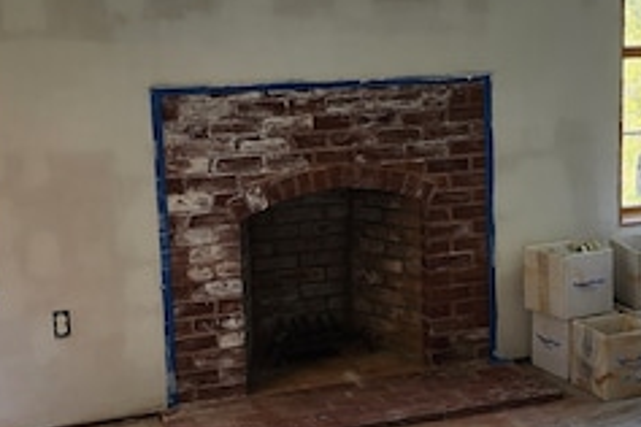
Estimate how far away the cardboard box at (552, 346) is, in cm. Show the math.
Edges: (550, 316), (550, 375)
True size ≈ 28.8 cm
Size in pixels = 375 - 316 = 59 px
Focal length ≈ 1130 px
Distance from the camera = focal length * true size / size in pixels = 1130 * 28.8 / 59 = 551.6 cm
